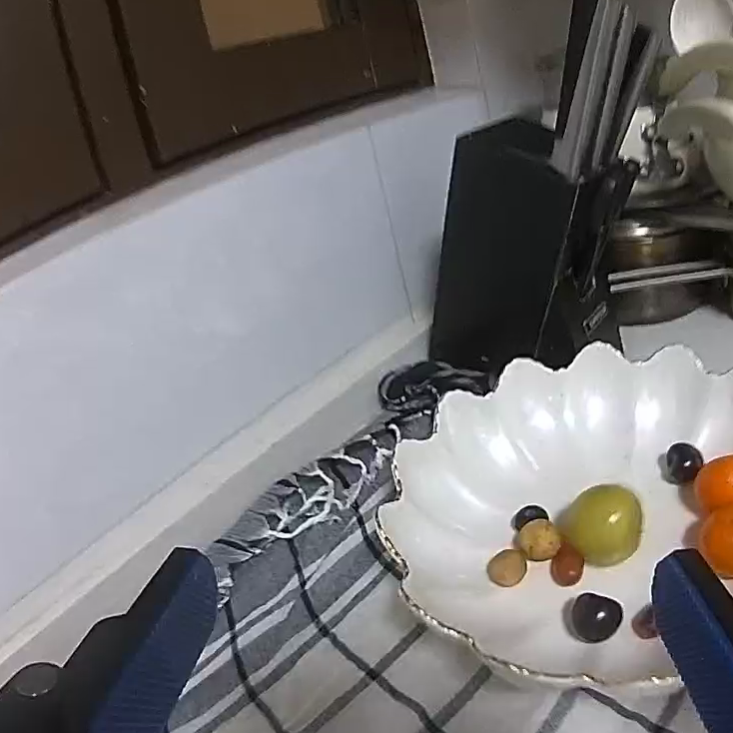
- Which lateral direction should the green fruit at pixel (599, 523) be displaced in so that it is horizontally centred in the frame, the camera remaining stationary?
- left
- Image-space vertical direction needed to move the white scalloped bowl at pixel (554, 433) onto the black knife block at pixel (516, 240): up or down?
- up
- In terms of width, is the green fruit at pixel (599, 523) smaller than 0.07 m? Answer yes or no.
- yes
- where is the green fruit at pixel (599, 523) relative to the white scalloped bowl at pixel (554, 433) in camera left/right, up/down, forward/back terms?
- right 0.009 m, down 0.046 m, back 0.097 m
